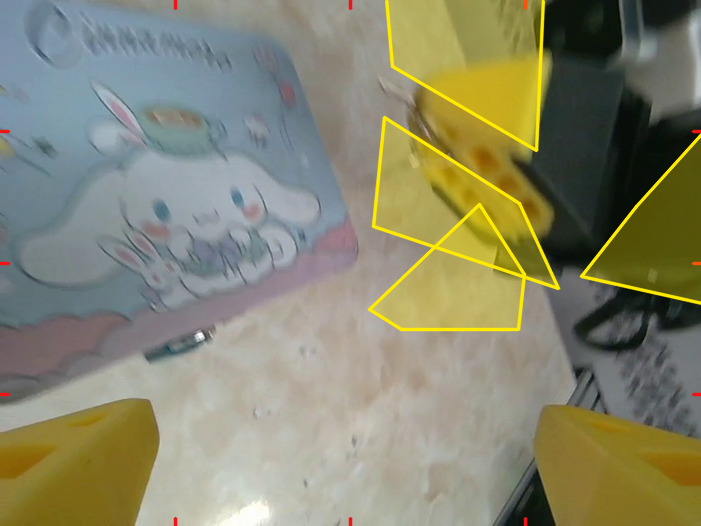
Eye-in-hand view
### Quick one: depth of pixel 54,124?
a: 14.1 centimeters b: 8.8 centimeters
a

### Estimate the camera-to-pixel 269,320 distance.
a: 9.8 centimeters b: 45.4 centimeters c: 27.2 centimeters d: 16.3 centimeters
c

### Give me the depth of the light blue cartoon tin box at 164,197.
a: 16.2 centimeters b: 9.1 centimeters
a

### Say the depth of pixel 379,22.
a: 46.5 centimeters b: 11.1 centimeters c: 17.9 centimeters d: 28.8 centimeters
a

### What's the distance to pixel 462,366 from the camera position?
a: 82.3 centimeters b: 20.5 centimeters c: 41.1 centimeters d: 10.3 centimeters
c

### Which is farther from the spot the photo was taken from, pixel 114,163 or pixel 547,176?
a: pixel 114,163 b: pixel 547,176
a

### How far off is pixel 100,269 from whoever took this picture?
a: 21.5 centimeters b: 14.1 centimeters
b

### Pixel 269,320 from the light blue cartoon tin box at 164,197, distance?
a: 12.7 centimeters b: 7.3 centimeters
a

